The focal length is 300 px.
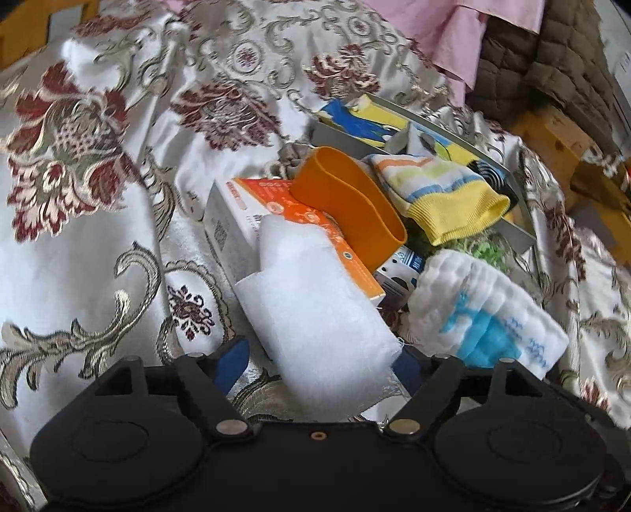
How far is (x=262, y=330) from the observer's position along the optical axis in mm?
131

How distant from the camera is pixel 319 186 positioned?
201 mm

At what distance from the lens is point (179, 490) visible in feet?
0.128

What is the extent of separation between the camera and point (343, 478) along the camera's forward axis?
4.6 centimetres

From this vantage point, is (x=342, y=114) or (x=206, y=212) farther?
(x=342, y=114)

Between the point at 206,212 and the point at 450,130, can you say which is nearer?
the point at 206,212

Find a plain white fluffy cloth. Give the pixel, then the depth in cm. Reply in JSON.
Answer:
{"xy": [315, 307], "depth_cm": 13.1}

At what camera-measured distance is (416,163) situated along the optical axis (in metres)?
0.256

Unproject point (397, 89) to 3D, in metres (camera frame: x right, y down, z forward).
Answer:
(0.165, -0.383, 0.516)

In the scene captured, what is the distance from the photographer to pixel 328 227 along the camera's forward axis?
0.211 m

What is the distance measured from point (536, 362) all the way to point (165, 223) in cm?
26.5

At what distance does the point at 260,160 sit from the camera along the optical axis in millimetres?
295

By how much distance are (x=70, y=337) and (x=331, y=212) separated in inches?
7.33

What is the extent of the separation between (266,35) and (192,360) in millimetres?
554

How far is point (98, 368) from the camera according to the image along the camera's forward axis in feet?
0.366

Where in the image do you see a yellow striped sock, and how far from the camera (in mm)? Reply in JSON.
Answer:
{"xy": [445, 197], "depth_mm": 232}

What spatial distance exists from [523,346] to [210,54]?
0.557m

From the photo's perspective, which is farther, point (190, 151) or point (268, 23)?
point (268, 23)

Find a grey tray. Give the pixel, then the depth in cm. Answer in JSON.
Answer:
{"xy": [517, 232], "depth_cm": 33.5}

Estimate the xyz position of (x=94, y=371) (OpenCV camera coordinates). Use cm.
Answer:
(-11.2, 4.9, 10.9)
